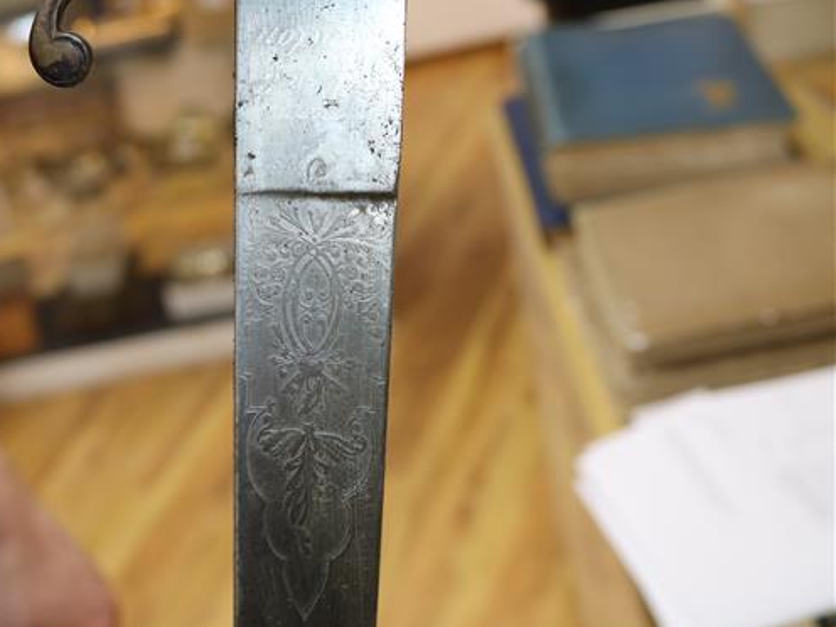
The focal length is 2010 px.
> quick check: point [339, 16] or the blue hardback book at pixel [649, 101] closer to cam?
point [339, 16]
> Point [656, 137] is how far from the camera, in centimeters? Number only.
154.2
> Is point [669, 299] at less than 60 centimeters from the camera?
No.
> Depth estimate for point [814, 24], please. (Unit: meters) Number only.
1.764
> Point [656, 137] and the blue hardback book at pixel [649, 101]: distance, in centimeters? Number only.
4.5
